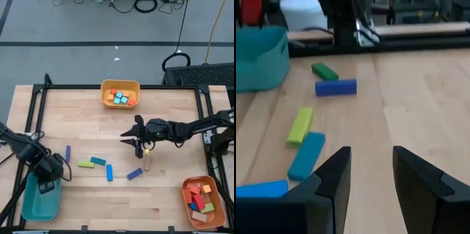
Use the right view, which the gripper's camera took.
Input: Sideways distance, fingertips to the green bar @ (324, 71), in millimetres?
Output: 66mm left
